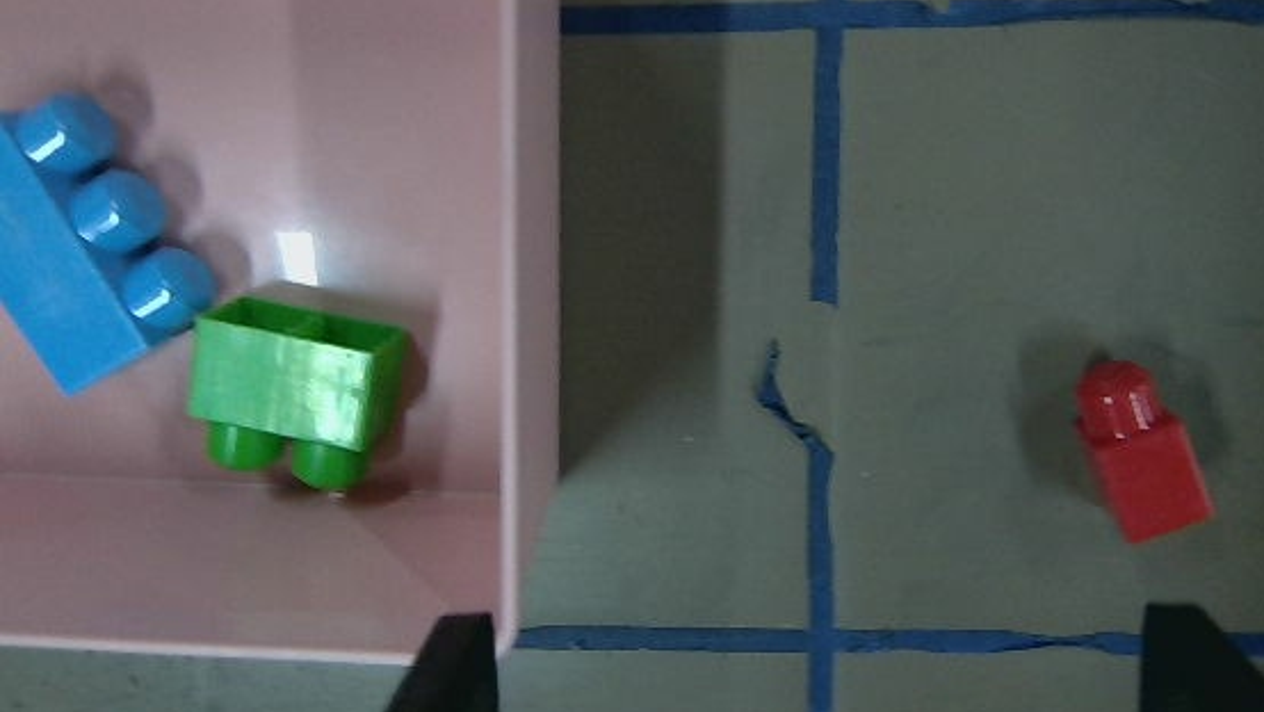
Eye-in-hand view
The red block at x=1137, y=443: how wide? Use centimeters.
3.3
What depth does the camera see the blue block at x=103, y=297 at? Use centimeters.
36.4
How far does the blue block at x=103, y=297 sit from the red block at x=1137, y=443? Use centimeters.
35.8
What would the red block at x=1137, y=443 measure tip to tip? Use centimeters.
6.1
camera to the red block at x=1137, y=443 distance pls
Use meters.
0.362
